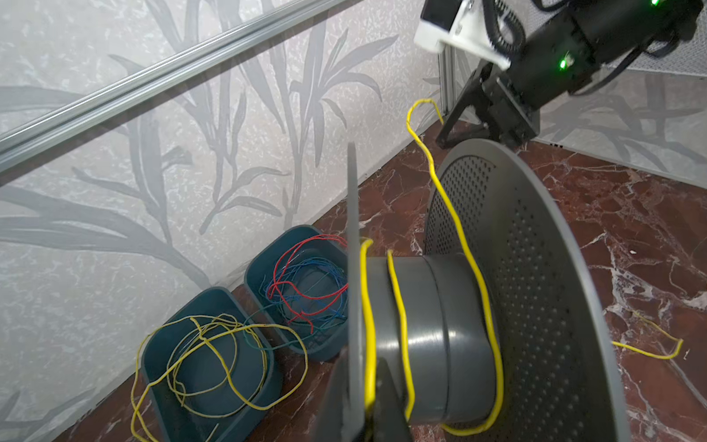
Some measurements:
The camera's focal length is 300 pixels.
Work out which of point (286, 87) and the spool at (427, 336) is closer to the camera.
the spool at (427, 336)

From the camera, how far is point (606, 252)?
0.484 m

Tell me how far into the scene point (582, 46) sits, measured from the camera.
0.219 m

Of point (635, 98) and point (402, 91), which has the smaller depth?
point (635, 98)

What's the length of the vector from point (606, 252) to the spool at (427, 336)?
0.536 m

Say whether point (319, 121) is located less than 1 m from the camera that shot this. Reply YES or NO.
YES

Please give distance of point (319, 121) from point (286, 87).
0.107 m

